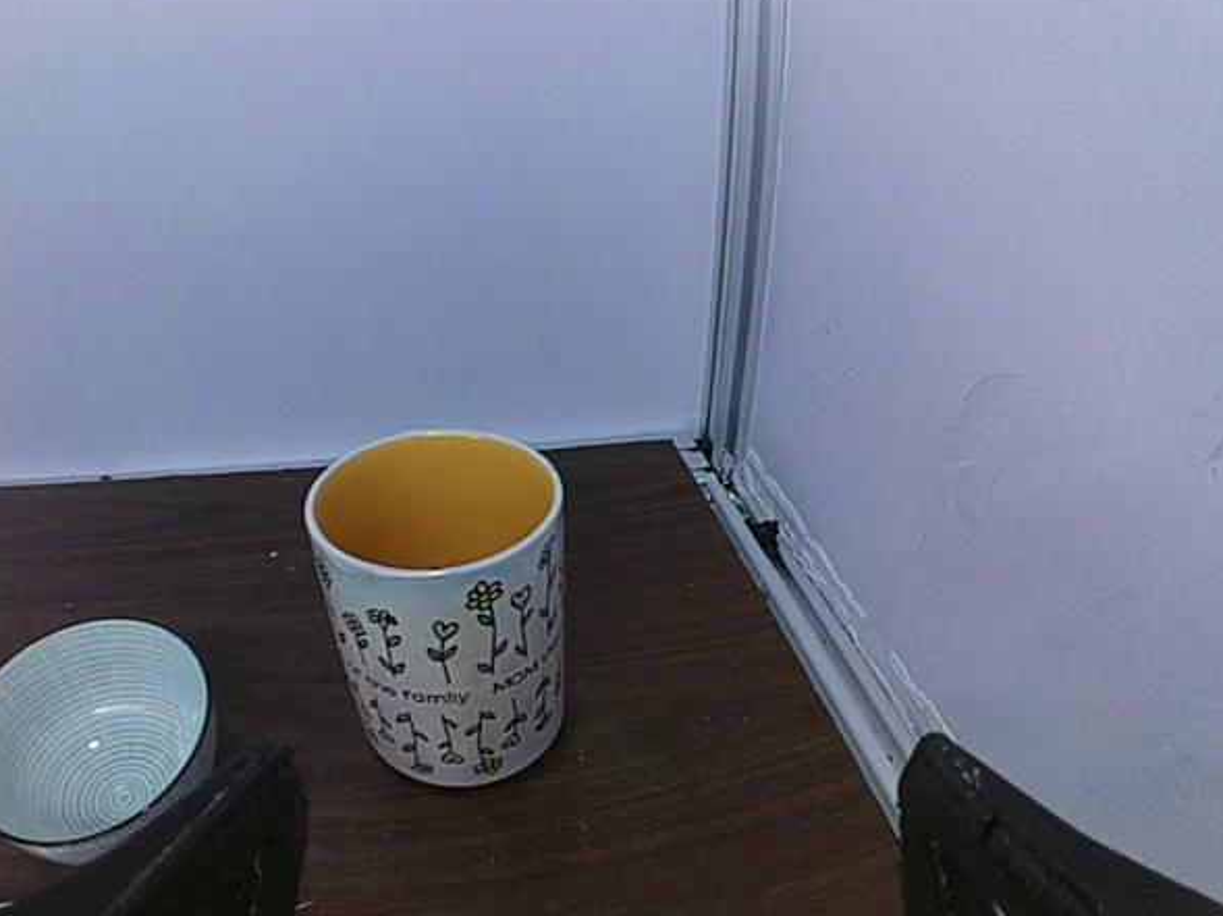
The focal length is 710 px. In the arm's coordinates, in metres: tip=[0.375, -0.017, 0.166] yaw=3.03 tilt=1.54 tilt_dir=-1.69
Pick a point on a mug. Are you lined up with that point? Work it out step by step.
Mug: at (437, 615)
Where the gripper would land if lowered vertically: below the image
Gap right in the image ≈ -0.047 m
Gap up in the image ≈ 0.097 m
Image right, in the arm's axes = (cos(yaw), sin(yaw)) = (cos(3.03), sin(3.03)) = (-0.994, 0.111)
Image up, in the arm's axes = (-sin(yaw), cos(yaw)) = (-0.111, -0.994)
Move = gap right · image right + gap up · image up = -0.047 · (-0.994, 0.111) + 0.097 · (-0.111, -0.994) = (0.036, -0.102) m
Goal = tip + move = (0.375, -0.017) + (0.036, -0.102) = (0.411, -0.119) m
Length of the move = √(0.036² + (-0.102)²) = 0.108 m
Lined up (within 0.02 m)? 0.108 ≥ 0.02, so no
